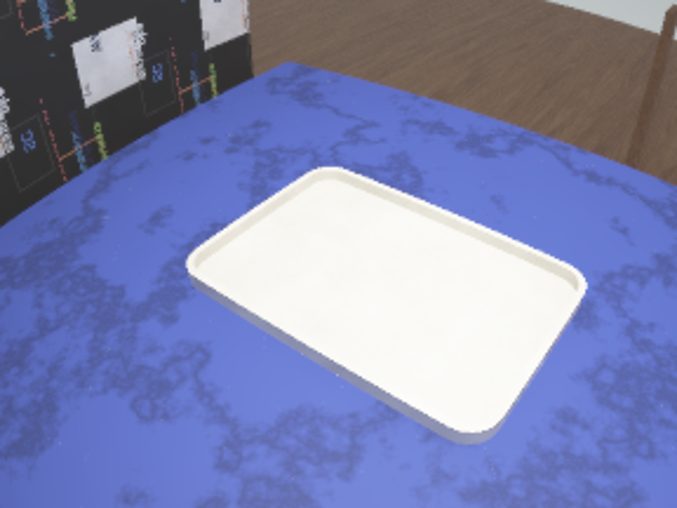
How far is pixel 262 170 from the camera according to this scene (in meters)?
0.66

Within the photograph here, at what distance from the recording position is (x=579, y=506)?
0.33 metres

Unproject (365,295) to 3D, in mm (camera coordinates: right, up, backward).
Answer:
(23, -34, -490)

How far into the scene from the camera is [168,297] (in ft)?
1.65

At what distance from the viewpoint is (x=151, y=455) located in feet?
1.25

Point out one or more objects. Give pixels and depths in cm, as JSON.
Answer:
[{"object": "tray", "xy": [396, 297], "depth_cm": 48.7}]

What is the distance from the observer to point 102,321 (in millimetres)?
483

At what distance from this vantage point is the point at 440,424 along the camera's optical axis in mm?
377

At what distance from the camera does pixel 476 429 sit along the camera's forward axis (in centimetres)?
36.9

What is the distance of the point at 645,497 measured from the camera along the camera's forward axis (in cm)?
33.2
